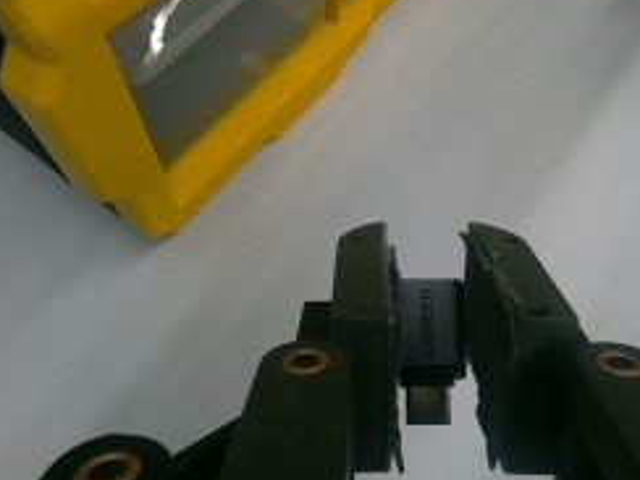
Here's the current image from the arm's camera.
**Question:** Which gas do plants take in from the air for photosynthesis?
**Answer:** Carbon dioxide

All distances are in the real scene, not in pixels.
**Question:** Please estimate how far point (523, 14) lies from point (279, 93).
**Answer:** 0.166 metres

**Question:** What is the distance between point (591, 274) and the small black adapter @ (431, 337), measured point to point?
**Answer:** 0.189 metres

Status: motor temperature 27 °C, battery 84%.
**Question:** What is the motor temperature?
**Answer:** The motor temperature is 27 °C.

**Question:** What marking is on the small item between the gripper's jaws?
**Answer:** It has the word UGREEN printed on it.

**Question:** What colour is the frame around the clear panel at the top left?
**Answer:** Yellow

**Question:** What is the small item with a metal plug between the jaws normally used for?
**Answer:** It is an adapter, used to connect electronic devices or cables with different connectors.

